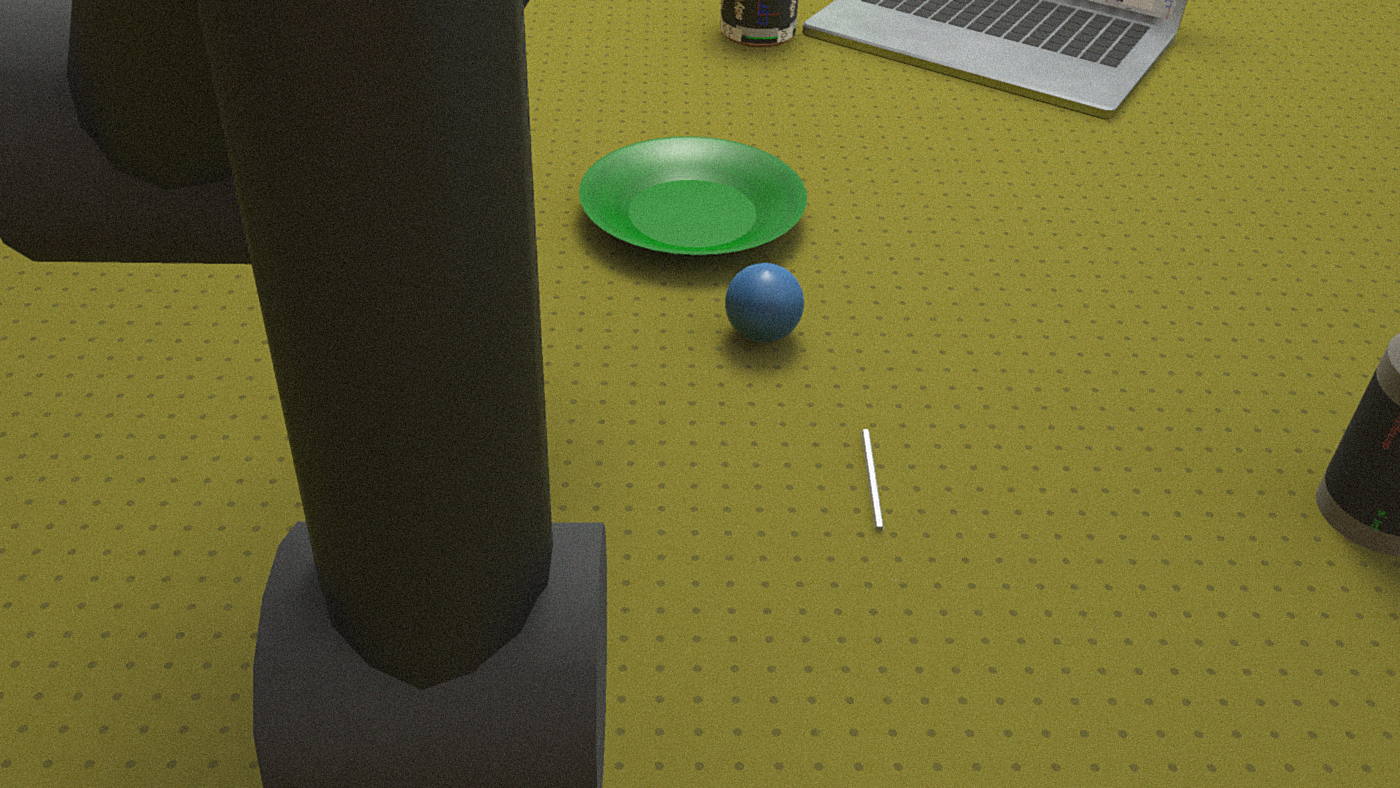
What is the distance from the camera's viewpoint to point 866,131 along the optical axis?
1.055 meters

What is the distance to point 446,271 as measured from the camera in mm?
281

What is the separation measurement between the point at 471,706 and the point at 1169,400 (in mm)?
573

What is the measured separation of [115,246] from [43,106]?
5.0 centimetres

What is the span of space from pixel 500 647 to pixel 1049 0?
1.101 meters

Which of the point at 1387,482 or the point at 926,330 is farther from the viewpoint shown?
the point at 926,330

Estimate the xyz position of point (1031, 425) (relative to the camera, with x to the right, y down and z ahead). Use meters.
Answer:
(0.206, 0.020, 0.766)

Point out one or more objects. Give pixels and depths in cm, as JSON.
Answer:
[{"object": "laptop", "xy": [1015, 43], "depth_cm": 117.6}, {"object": "plate", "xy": [693, 195], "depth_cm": 95.7}]

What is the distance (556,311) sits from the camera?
0.841m

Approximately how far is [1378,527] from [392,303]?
1.995 ft

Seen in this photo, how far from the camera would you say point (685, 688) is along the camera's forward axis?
605mm

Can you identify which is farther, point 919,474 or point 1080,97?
point 1080,97

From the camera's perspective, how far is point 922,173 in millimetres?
1003

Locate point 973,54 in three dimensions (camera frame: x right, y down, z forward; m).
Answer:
(0.256, -0.318, 1.153)

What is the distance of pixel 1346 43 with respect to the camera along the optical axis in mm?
1230

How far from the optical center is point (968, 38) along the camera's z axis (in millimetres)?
1181

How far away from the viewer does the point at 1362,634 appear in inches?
25.41

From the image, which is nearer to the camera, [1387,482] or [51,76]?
[51,76]
